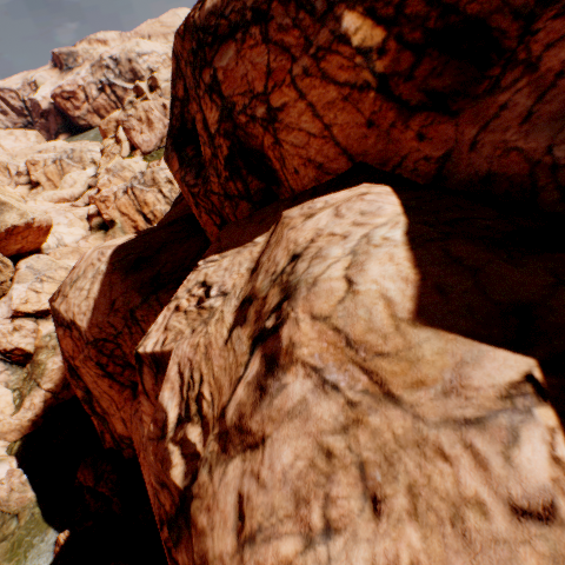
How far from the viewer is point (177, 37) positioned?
35.9 ft

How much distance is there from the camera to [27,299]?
34220 mm

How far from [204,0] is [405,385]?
1107 centimetres

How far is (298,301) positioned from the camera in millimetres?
5948

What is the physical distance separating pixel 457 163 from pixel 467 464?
19.5 feet

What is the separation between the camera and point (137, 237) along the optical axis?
802 inches

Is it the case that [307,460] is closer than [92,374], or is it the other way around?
[307,460]

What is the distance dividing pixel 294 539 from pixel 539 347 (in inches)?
133

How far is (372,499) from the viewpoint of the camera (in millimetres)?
3997

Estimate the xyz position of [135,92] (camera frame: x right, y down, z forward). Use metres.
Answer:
(-22.42, -28.96, 58.11)

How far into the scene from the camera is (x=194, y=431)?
254 inches

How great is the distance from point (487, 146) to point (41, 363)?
36.3 metres

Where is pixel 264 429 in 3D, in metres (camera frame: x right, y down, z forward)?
(-0.25, 2.05, 5.19)

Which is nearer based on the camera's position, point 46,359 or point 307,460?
point 307,460

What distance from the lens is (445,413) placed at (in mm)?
4102

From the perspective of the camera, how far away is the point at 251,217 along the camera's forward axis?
11.2 meters

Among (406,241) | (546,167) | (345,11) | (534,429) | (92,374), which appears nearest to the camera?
(534,429)

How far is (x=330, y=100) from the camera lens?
8.47 meters

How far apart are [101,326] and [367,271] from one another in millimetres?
14437

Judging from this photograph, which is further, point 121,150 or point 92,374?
point 121,150

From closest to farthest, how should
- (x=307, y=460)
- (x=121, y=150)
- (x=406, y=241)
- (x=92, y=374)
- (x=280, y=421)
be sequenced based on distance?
(x=307, y=460) → (x=280, y=421) → (x=406, y=241) → (x=92, y=374) → (x=121, y=150)

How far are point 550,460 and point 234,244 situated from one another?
844cm

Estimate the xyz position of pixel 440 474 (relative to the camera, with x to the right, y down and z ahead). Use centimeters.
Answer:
(162, 198, 383)
